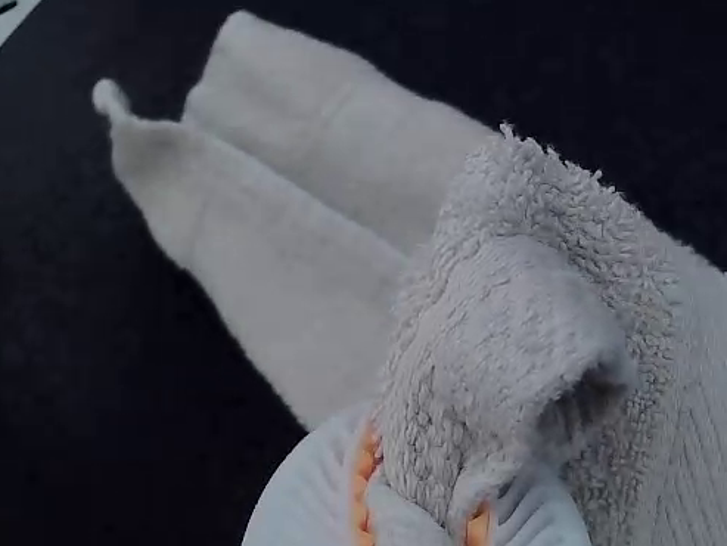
What is the distance between the camera and the spot at (x=726, y=213)? Roughly is fine. Say it as you would aloud.
Two hundred nineteen millimetres
So how far away from us is the spot at (x=149, y=160) in this picture? Roughly is fine. Say it as you would aloud.
Two hundred seventy-five millimetres
Depth order question: does the towel @ (x=295, y=227) come after the spot at (x=481, y=2) going away from the camera? (yes/no)
No
Could you estimate how much farther the spot at (x=112, y=78) is from the camera than the spot at (x=344, y=112)? Roughly is fine. Say it as you would aloud.
One hundred forty-one millimetres
Let me know the depth of the spot at (x=286, y=5). Roughly is fine. Say it as you would aloud.
Three hundred sixty-one millimetres
Looking at this photo, what's the depth of the spot at (x=643, y=8)? Roughly is fine. Say it as you would aloud.
Two hundred sixty-six millimetres
